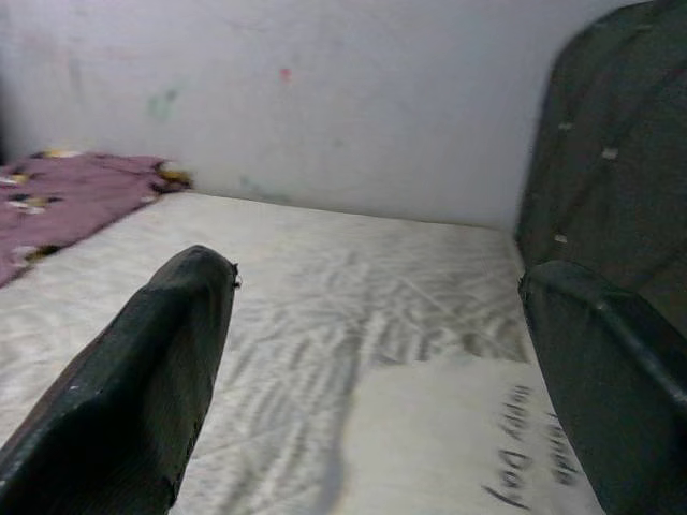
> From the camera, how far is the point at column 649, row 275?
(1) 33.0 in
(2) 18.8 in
2
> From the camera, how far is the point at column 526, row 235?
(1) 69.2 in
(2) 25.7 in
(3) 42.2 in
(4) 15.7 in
3
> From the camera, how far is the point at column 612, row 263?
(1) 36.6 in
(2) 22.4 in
2
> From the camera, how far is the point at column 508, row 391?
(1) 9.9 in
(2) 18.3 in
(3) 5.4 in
2
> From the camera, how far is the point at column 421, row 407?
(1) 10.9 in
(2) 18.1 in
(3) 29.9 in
2
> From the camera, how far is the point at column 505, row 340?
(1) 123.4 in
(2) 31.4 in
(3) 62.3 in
2
